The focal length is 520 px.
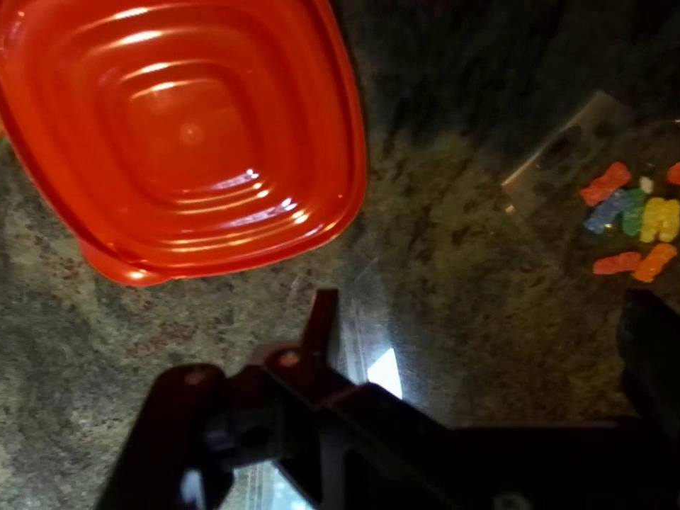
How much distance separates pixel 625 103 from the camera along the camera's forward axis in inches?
10.34

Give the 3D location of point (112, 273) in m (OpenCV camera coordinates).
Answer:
(-0.122, 0.010, 0.291)

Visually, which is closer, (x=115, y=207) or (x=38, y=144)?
(x=38, y=144)

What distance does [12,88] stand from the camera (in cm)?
23.5

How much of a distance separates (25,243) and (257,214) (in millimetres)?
123

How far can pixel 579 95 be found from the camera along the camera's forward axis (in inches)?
10.20

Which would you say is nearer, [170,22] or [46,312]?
[170,22]

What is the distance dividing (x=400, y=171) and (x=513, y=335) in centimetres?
15.1

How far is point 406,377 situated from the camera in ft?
1.20

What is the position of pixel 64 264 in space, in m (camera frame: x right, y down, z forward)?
(-0.149, 0.005, 0.296)

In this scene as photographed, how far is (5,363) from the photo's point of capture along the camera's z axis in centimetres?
33.1

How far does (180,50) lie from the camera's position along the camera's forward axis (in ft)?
0.76

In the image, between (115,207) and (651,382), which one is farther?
(115,207)

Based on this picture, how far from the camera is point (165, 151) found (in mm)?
255

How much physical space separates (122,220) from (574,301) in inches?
10.92

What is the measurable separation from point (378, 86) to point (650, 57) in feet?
0.45

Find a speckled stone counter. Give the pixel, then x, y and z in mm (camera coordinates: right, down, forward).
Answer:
(434, 213), at (54, -24, 292)

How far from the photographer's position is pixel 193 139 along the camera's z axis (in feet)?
0.83
